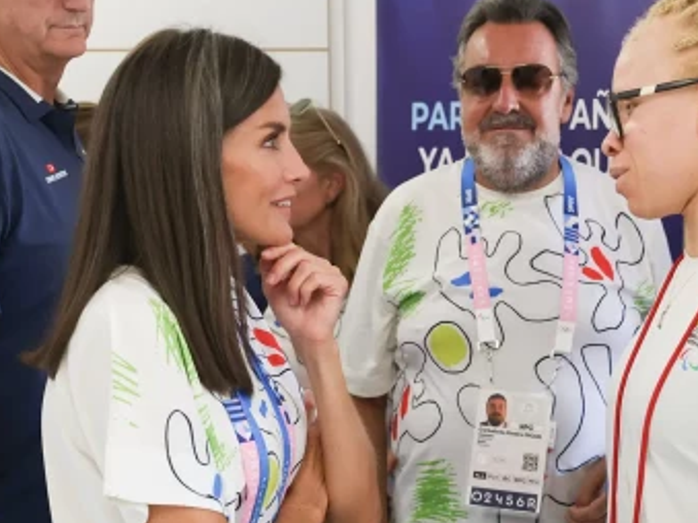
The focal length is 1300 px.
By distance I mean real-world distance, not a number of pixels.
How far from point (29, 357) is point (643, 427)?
0.71 meters

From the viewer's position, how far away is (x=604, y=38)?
3.30 m

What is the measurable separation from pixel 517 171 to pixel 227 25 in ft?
4.42

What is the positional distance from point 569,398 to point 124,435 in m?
1.18

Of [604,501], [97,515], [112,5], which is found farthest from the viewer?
[112,5]

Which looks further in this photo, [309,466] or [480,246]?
[480,246]

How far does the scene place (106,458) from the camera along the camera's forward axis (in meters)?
1.36

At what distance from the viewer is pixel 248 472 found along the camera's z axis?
59.0 inches

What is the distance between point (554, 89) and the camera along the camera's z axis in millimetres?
2611

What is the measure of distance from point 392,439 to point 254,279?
0.49 m

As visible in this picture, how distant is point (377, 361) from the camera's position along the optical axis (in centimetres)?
254

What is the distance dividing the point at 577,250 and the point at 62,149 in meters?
0.98

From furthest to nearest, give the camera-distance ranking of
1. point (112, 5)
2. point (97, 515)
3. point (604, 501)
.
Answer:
point (112, 5), point (604, 501), point (97, 515)

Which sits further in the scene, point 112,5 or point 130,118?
point 112,5

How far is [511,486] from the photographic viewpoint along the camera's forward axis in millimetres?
2328

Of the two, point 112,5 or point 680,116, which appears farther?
point 112,5

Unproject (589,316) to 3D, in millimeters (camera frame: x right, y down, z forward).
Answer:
(445, 101, 2374)

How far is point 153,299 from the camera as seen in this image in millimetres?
1459

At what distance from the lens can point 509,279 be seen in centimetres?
241

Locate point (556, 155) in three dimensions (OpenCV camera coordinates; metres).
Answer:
(0.41, -0.21, 2.53)

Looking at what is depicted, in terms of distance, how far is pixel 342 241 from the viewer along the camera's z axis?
2958 millimetres

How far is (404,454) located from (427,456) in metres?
0.06

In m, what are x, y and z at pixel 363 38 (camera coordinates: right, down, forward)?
(0.04, -0.61, 3.52)
